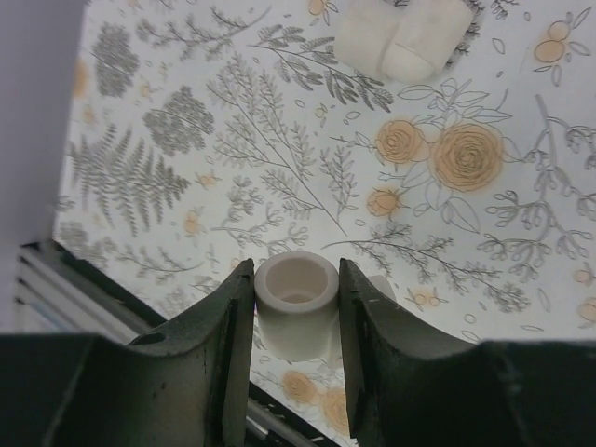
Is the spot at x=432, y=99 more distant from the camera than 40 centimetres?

no

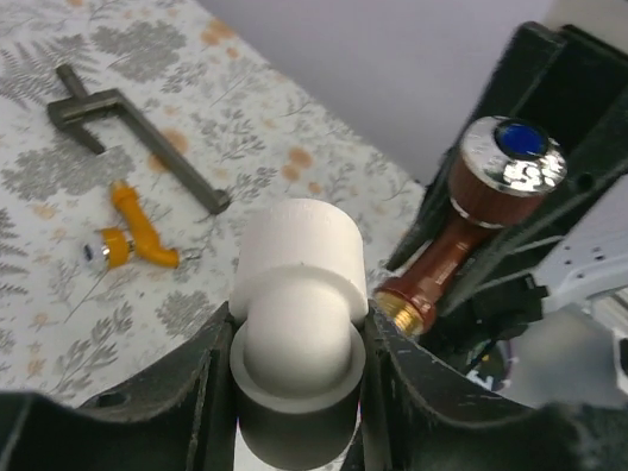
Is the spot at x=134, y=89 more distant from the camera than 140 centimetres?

no

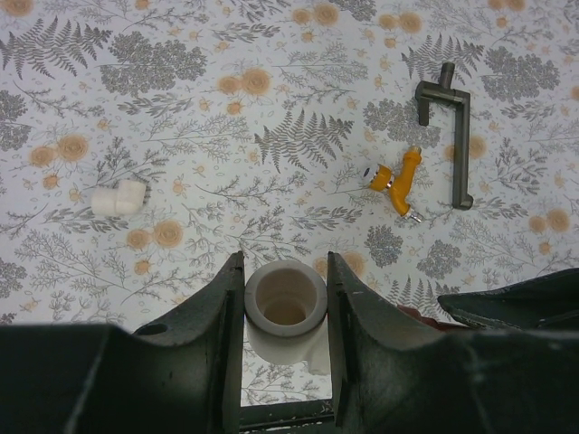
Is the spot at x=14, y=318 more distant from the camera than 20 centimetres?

yes

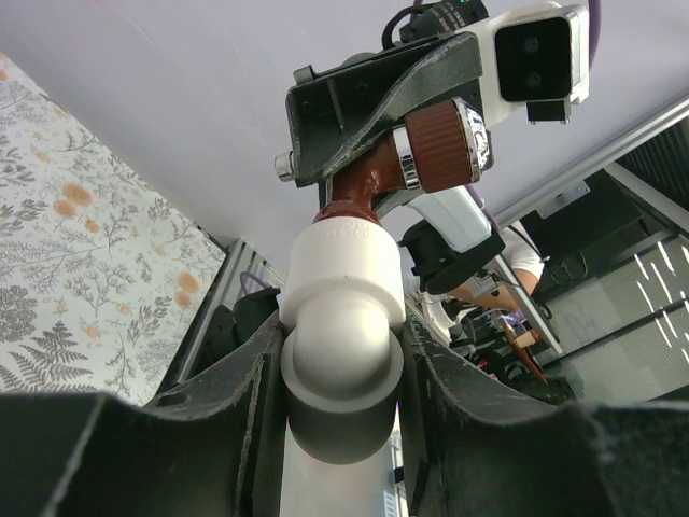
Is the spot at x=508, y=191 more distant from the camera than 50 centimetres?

yes

